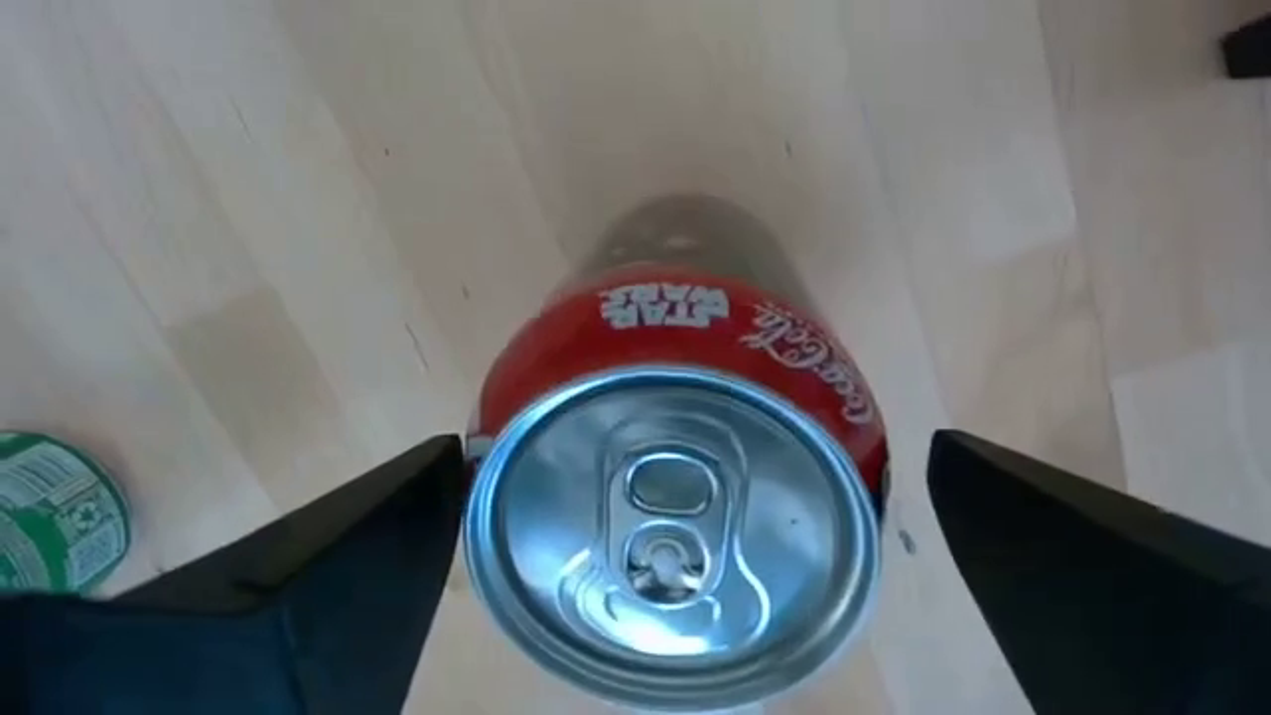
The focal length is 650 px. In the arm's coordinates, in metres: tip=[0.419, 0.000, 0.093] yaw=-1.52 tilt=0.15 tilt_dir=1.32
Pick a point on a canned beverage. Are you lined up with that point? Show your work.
Canned beverage: pixel (678, 443)
Going straight down, the gripper lands at: (697, 467)
Error right in the image ~ -0.002 m
Error up in the image ~ 0.011 m
Image right, in the arm's axes = (cos(yaw), sin(yaw)) = (cos(-1.52), sin(-1.52)) = (0.051, -0.999)
Image up, in the arm's axes = (-sin(yaw), cos(yaw)) = (0.999, 0.051)
Move = error right * image right + error up * image up = -0.002 * (0.051, -0.999) + 0.011 * (0.999, 0.051) = (0.011, 0.003) m
New position = tip + move = (0.419, 0.000) + (0.011, 0.003) = (0.430, 0.003) m
Length of the move = sqrt(0.011**2 + 0.003**2) = 0.011 m
Lined up (within 0.02 m)? 0.011 < 0.02, so yes
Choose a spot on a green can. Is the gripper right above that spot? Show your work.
Green can: pixel (64, 507)
Going straight down, the gripper lands at: (697, 467)
Error right in the image ~ -0.214 m
Error up in the image ~ -0.064 m
Image right, in the arm's axes = (cos(yaw), sin(yaw)) = (cos(-1.52), sin(-1.52)) = (0.051, -0.999)
Image up, in the arm's axes = (-sin(yaw), cos(yaw)) = (0.999, 0.051)
Move = error right * image right + error up * image up = -0.214 * (0.051, -0.999) + (-0.064) * (0.999, 0.051) = (-0.075, 0.211) m
New position = tip + move = (0.419, 0.000) + (-0.075, 0.211) = (0.344, 0.211) m
Length of the move = sqrt((-0.075)**2 + 0.211**2) = 0.224 m
Lined up (within 0.02 m)? 0.224 >= 0.02, so no
